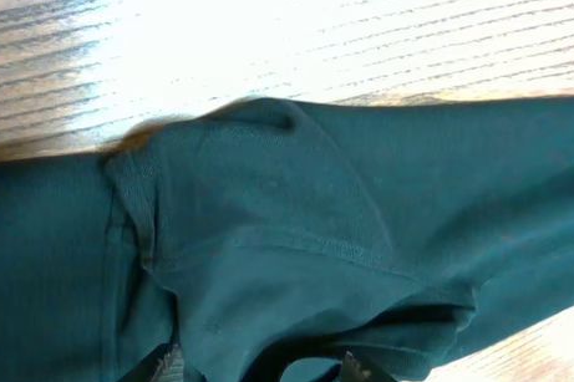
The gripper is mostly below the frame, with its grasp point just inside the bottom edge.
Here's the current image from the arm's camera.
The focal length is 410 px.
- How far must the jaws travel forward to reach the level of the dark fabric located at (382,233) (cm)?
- approximately 11.9 cm
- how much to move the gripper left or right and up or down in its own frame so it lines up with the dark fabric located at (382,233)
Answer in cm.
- 6.3 cm right, 2.7 cm down
